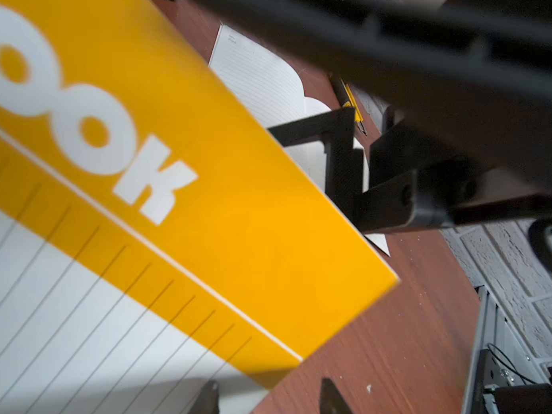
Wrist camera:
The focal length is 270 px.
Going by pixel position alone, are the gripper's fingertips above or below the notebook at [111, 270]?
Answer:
below
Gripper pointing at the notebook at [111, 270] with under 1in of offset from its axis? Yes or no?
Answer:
no
